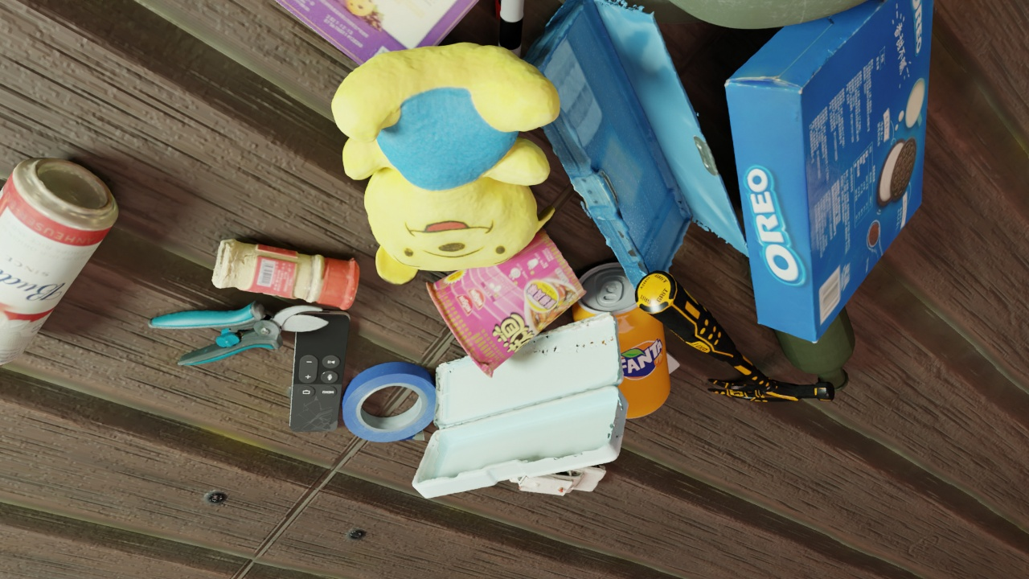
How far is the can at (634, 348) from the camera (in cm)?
69.4
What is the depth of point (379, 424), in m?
0.710
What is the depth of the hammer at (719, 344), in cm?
69.0
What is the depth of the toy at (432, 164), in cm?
52.5
